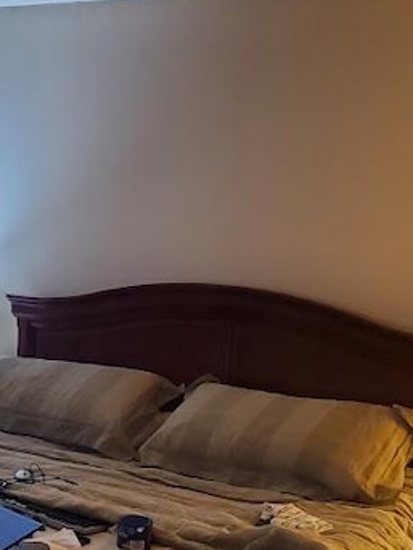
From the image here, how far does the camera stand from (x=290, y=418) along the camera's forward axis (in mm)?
3132

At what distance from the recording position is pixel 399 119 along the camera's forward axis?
3568 millimetres

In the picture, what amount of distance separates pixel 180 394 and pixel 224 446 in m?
0.60

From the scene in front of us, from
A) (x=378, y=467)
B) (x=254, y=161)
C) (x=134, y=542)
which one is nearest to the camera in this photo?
(x=134, y=542)

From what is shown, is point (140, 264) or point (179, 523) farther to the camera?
point (140, 264)

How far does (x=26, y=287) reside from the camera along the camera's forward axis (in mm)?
4247

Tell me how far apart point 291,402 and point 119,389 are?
0.65 m

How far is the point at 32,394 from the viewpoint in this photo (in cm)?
351

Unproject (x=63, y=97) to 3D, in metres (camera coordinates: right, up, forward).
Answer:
(-0.63, 0.76, 4.20)

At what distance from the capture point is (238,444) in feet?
10.1

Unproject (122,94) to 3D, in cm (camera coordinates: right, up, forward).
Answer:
(-36, 75, 408)

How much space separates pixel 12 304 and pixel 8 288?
0.38ft

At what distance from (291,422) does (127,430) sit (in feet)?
2.02

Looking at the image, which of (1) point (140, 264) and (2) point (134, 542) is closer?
(2) point (134, 542)

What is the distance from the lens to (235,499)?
2.84 meters

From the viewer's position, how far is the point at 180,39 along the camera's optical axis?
396 cm

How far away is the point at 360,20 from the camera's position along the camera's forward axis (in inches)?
143

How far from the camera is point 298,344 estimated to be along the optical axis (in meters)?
3.60

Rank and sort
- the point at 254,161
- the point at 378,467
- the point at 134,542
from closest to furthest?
1. the point at 134,542
2. the point at 378,467
3. the point at 254,161

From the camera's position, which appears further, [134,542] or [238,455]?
[238,455]

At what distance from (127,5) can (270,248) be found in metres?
1.20

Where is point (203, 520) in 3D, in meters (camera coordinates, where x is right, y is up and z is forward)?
(-0.01, -0.67, 2.55)

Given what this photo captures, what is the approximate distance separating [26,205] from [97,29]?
799 millimetres
